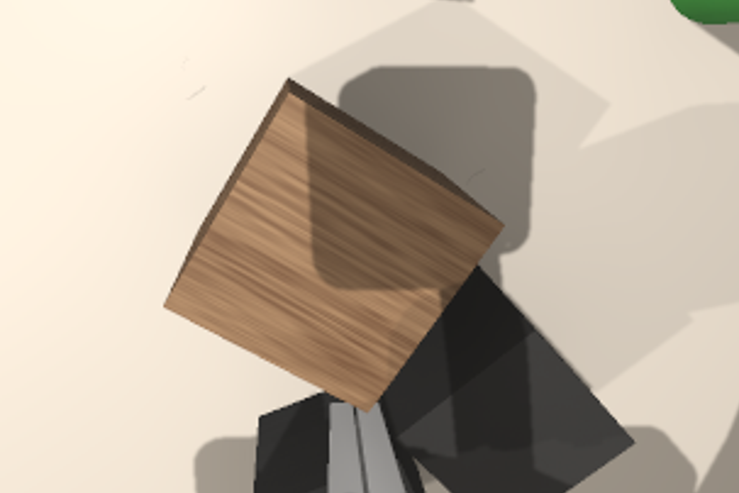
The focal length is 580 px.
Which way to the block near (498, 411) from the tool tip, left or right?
right

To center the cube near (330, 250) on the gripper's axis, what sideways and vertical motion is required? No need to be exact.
0.01 metres to the left, 0.05 metres up

